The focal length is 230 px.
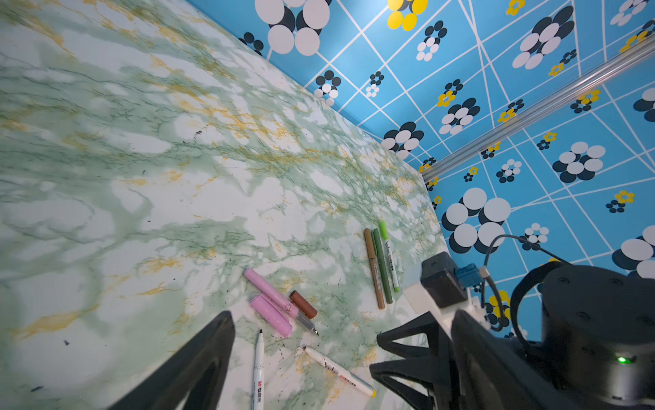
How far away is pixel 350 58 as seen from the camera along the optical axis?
0.558m

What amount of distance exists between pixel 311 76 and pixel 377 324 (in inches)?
20.96

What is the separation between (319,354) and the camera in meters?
0.287

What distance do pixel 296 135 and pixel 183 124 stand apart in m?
0.197

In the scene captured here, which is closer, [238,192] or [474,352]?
[474,352]

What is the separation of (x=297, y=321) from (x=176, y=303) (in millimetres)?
137

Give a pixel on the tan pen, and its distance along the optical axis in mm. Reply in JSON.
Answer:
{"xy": [374, 270], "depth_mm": 433}

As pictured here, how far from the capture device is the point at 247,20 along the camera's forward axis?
46.3 centimetres

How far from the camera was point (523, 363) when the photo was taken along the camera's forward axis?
68 mm

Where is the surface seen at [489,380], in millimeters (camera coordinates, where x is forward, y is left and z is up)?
(73, -46, -57)

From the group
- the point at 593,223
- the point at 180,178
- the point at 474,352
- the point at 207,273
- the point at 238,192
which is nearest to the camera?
the point at 474,352

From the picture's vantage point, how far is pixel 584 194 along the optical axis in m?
0.635

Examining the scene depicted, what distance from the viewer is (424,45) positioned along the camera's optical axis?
0.562 m

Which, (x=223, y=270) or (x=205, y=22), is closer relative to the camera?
(x=223, y=270)

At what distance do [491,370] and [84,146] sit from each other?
0.333 m

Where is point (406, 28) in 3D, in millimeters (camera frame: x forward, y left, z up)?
(526, -147, 344)

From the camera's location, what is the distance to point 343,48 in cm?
53.9

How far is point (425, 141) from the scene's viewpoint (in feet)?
2.740
